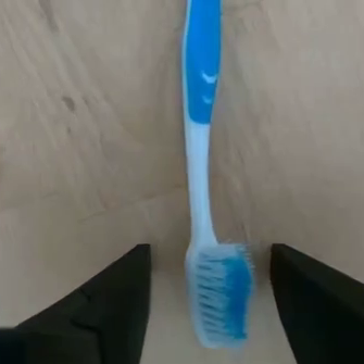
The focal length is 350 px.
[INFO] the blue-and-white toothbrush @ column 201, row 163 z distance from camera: 93mm.
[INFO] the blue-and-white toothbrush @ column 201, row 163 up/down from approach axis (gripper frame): 31mm up.
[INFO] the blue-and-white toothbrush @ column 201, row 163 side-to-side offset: 4mm to the left.
